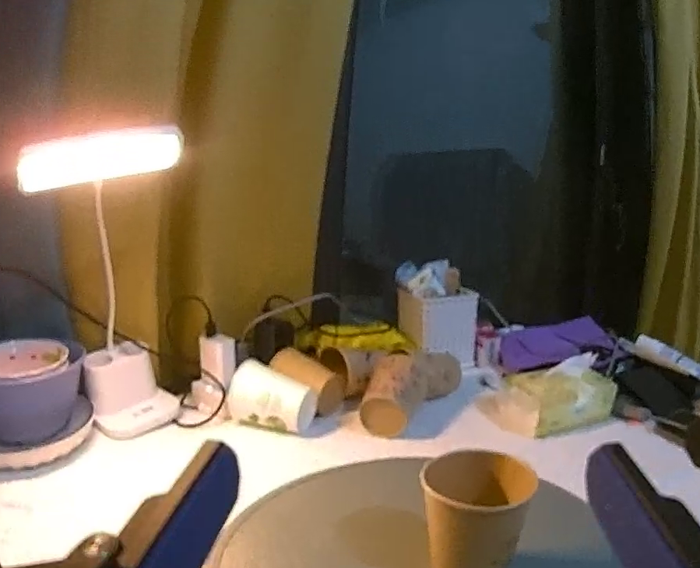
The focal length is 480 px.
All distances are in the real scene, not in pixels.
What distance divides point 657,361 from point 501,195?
560 millimetres

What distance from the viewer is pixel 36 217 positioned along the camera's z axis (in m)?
0.45

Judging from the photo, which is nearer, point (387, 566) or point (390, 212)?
point (387, 566)

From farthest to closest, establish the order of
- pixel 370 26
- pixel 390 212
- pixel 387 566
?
pixel 390 212 > pixel 370 26 > pixel 387 566

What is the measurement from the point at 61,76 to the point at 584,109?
47.57 inches

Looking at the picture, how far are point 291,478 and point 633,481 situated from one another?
377 millimetres

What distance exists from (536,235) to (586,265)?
0.531 feet

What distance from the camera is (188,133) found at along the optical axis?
54.2cm

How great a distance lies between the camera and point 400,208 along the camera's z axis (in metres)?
0.83

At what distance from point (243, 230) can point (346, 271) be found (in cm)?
22.9

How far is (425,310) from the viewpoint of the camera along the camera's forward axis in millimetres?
664

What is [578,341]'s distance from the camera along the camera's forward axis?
0.69 metres

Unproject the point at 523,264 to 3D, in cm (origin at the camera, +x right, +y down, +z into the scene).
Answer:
(43.2, -5.2, 114.2)

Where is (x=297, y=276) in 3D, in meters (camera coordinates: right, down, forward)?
(-0.073, -0.011, 0.656)

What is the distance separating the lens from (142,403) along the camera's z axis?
1.689 ft

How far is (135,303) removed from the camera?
0.53 metres

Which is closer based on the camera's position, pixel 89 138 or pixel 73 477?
pixel 89 138

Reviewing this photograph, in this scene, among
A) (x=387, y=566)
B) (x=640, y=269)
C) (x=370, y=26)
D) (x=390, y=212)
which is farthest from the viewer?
(x=640, y=269)

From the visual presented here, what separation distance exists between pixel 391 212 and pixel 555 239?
63.5 centimetres

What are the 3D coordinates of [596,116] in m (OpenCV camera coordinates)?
(0.638, -0.463, 1.097)

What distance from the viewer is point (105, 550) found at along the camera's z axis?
72mm

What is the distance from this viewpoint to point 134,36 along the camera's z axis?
436 mm

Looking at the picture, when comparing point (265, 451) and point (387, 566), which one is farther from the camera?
point (265, 451)
